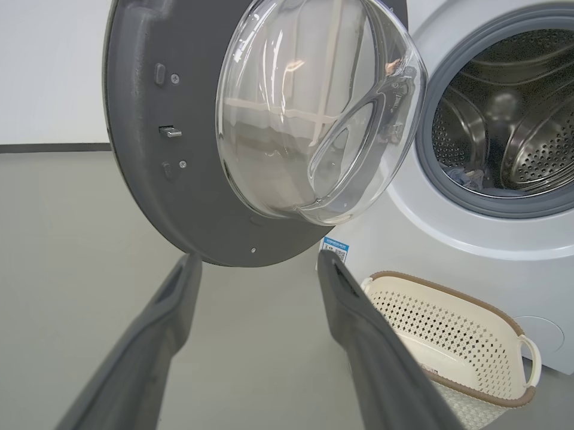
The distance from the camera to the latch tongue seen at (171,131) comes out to 9.6 inches.
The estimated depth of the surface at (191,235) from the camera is 12.0 inches.
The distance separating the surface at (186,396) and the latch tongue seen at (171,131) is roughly 17.6 inches.
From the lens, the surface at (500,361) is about 21.1 inches away.
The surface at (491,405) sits 16.0 inches from the camera.
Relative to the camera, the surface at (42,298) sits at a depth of 23.7 inches.
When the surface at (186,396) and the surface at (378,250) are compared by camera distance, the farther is the surface at (378,250).
